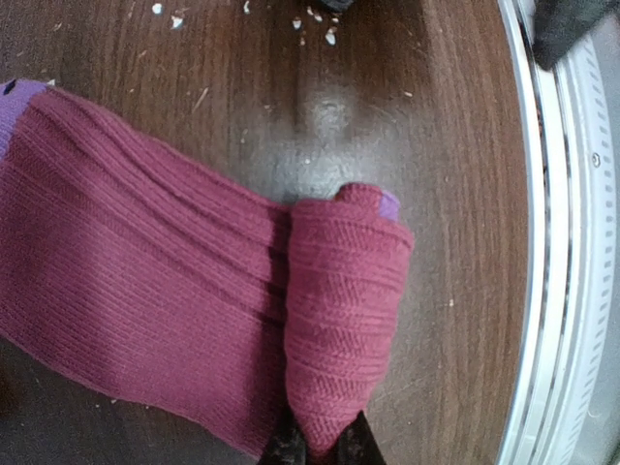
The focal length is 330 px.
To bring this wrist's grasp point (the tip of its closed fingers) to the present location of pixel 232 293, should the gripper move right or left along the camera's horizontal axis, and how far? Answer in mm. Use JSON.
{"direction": "left", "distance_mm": 24}

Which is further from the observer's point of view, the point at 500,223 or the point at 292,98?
the point at 500,223

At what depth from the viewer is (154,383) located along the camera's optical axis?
0.263 feet

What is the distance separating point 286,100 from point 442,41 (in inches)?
3.15

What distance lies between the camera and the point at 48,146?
0.067 m

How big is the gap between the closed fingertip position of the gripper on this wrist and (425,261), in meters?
0.066

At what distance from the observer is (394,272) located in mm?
76

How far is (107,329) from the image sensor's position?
7.4 centimetres

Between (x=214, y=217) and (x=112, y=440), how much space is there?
0.285 feet

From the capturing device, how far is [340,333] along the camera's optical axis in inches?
2.77

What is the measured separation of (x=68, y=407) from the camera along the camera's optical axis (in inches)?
3.05

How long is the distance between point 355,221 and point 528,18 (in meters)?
0.193

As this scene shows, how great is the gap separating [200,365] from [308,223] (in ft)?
0.168

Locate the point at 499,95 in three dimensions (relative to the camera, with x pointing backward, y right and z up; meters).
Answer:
(-0.131, 0.088, 0.071)

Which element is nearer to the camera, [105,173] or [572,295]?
[105,173]

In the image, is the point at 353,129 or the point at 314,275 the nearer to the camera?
the point at 314,275

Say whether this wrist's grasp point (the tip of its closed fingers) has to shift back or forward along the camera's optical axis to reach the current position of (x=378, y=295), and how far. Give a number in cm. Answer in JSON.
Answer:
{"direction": "back", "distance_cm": 2.0}

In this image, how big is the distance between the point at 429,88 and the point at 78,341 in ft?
0.489

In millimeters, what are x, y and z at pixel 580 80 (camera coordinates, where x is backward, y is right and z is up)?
(-157, 183, 112)

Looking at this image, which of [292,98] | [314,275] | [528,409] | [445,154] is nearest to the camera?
[314,275]

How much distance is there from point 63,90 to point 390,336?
0.119 m

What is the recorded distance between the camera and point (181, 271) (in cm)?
8.1

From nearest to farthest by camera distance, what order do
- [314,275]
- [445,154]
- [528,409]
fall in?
[314,275] → [445,154] → [528,409]

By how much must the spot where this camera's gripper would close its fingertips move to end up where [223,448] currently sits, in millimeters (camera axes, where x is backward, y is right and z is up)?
(-4, -35, -20)

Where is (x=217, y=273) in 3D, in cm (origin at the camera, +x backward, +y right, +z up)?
(-8.4, -2.7, -0.8)

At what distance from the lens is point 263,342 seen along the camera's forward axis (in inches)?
3.49

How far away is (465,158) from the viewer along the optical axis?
124 millimetres
